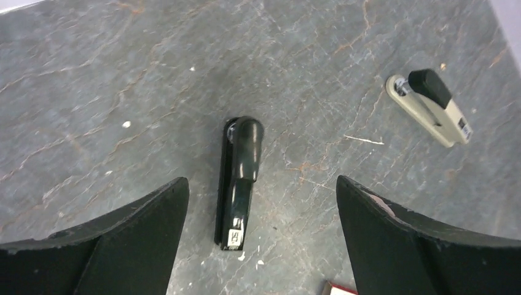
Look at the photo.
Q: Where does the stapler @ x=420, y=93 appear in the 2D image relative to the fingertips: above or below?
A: The stapler @ x=420, y=93 appears above the fingertips in the 2D image.
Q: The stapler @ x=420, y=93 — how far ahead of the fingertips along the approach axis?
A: Around 0.208 m forward.
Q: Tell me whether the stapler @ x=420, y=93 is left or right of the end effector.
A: Right, as far as I can tell.
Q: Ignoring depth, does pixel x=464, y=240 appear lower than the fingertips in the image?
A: Yes.
